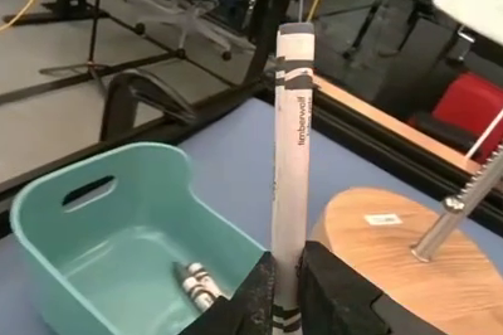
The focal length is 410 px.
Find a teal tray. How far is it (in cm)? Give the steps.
Location: (105, 243)
Opposite edges: (39, 309), (191, 190)
Size in pixels = √((191 - 39)² + (309 - 190)²) = 193 px
Physical size ≈ 9.9 cm
Depth = focal length · physical size / size in pixels = 410 · 9.9 / 193 = 21.0 cm
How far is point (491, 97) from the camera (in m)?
2.179
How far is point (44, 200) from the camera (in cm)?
18.0
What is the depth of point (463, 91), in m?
2.275
